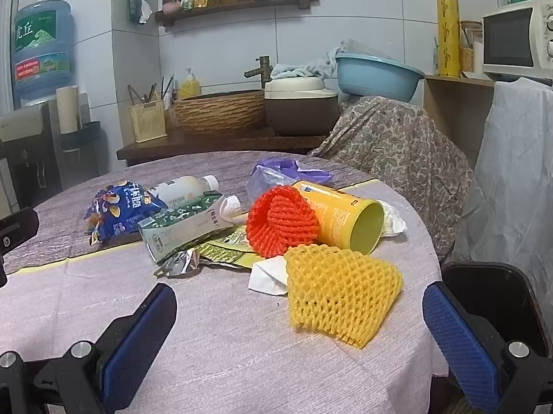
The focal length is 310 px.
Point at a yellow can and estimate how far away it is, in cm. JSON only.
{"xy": [448, 17], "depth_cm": 98.8}
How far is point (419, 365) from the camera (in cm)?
21.6
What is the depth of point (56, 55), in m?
0.772
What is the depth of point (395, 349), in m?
0.222
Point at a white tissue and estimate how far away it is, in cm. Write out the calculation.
Location: (269, 275)
Edge pixels: (268, 259), (268, 294)
Span in the image = 294 − 259 = 35 px
Actual span ≈ 3.5 cm
Distance = focal length × actual span ÷ span in the image = 310 × 3.5 ÷ 35 = 31.0 cm
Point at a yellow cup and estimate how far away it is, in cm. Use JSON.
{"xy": [352, 223], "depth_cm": 31.1}
